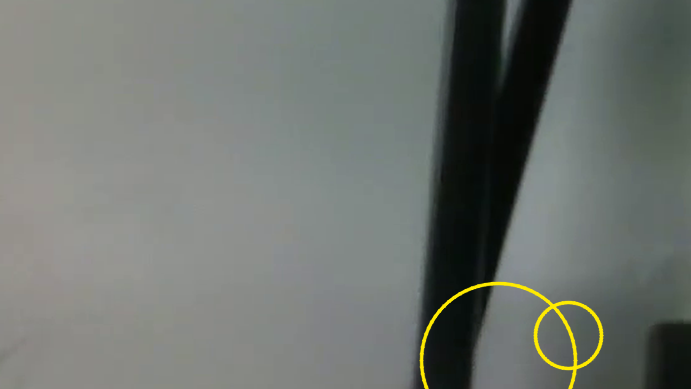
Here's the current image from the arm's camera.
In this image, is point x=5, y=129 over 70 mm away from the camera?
Yes
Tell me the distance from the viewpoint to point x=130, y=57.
Roughly 155 mm
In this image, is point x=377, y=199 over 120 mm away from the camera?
Yes
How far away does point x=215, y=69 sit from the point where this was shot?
Roughly 153 mm
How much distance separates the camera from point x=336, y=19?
Roughly 147 mm
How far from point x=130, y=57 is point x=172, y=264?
Roughly 30 mm
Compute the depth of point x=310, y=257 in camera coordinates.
Roughly 161 mm
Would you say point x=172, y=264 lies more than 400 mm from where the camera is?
No
